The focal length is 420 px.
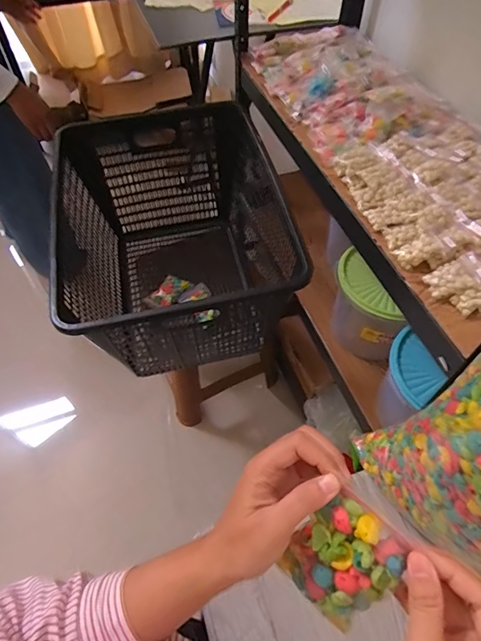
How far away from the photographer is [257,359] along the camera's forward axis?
124.1 cm

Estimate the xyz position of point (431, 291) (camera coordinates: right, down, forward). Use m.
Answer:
(0.260, -0.040, 0.565)

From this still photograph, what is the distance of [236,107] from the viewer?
103.1 cm

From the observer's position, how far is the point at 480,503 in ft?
1.003

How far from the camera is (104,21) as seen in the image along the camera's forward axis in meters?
2.187

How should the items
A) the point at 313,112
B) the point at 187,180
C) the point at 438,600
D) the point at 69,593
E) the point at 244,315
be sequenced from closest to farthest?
1. the point at 438,600
2. the point at 69,593
3. the point at 244,315
4. the point at 313,112
5. the point at 187,180

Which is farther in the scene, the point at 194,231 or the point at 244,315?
the point at 194,231

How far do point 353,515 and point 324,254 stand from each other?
921 mm

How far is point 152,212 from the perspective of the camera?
113.8 centimetres

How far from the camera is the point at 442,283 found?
1.834 feet

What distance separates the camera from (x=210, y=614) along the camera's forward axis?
438 millimetres

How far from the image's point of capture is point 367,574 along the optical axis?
0.817ft

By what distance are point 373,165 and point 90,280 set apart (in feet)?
1.981

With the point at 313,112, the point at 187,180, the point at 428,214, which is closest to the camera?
the point at 428,214

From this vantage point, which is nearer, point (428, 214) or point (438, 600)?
point (438, 600)

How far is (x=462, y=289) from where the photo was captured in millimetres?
550

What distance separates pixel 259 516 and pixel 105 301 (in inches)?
29.89

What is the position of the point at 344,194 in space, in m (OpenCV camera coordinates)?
(0.174, -0.209, 0.691)

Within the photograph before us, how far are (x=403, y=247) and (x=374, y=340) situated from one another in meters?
0.272

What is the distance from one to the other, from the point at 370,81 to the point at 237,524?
82.2 centimetres

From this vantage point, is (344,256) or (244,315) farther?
(344,256)

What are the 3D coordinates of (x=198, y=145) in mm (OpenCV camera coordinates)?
(-108, -451, 1070)

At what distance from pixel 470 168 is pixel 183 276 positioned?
695 mm
